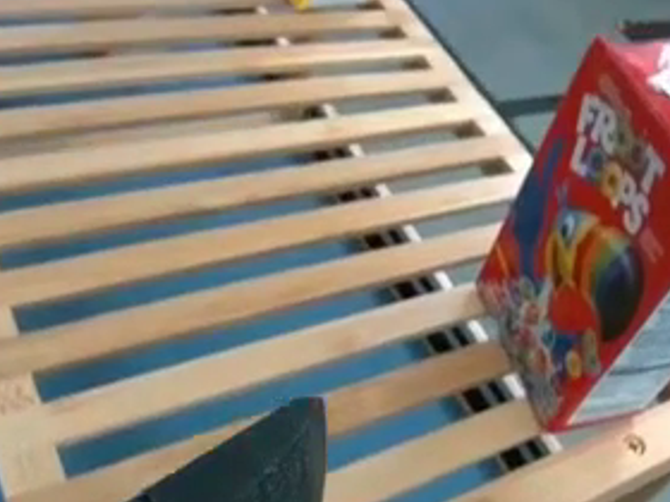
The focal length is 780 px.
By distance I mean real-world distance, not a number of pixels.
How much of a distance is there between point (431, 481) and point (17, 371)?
5.34 inches

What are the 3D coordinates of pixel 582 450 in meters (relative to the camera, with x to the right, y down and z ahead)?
(0.090, 0.072, 0.269)

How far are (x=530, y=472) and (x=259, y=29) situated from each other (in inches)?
10.09

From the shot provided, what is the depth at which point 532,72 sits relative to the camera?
230.1 centimetres

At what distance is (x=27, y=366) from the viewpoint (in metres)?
0.259

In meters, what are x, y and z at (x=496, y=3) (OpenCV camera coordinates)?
(0.535, -0.807, 2.552)

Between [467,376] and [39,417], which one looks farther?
[467,376]

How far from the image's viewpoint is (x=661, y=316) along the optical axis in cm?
21.7

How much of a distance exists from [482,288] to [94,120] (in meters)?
0.172

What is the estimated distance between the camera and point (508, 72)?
89.61 inches

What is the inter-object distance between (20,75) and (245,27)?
0.108 meters

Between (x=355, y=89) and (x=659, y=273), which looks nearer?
(x=659, y=273)

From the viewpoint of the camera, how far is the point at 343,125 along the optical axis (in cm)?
36.8

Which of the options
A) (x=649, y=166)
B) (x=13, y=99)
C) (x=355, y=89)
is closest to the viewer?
(x=649, y=166)

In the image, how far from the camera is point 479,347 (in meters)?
0.292

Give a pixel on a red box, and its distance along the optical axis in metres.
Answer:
[640,223], 0.214 metres

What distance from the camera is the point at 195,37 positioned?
1.281ft

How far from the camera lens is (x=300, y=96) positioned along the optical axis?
37.5cm
